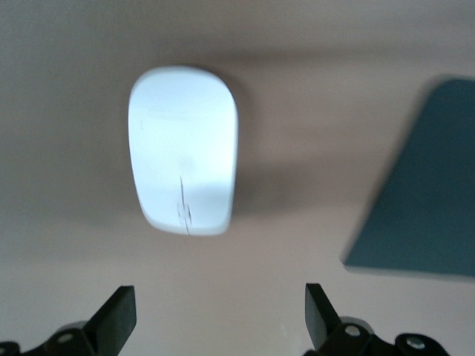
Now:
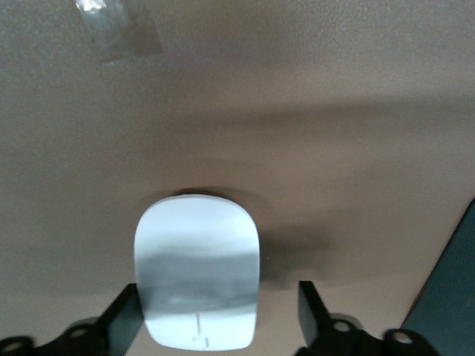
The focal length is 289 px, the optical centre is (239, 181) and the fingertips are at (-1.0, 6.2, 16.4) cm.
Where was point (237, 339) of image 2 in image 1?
[214, 214]
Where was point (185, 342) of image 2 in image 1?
[172, 216]
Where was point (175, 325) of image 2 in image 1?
[162, 197]
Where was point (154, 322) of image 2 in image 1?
[144, 191]
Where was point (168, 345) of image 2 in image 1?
[155, 218]
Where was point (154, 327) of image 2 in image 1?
[143, 196]
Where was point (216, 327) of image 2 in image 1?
[197, 205]
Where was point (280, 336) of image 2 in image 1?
[251, 239]
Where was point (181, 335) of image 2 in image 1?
[168, 208]
